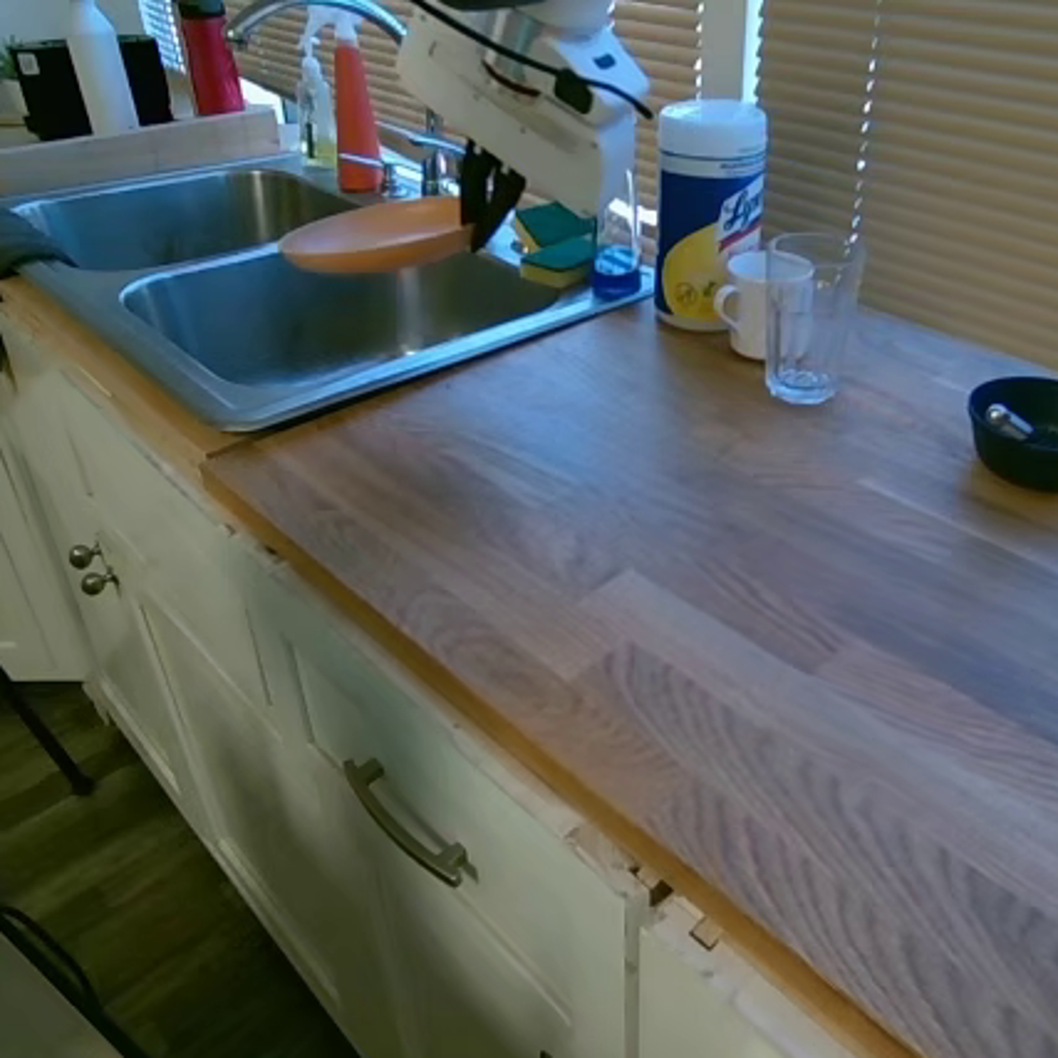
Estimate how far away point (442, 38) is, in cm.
71.8
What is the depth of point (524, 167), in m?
0.73
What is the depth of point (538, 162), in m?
0.72
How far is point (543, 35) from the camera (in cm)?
64.9
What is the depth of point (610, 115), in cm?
66.5
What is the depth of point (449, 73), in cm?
72.7
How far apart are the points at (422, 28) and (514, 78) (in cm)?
9.3
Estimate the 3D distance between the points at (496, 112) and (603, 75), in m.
0.10
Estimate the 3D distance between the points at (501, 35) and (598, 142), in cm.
9.3
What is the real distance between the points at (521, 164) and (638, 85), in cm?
10.8
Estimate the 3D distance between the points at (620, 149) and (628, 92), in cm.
3.9
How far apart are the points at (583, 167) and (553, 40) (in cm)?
8.8
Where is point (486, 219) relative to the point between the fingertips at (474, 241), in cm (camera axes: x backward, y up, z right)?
3.3, 1.0, 1.5
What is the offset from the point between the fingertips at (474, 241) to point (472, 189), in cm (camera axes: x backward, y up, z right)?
4.1, 3.2, 0.5
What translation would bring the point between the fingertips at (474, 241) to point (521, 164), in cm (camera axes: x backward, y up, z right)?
8.8, 3.7, 5.0
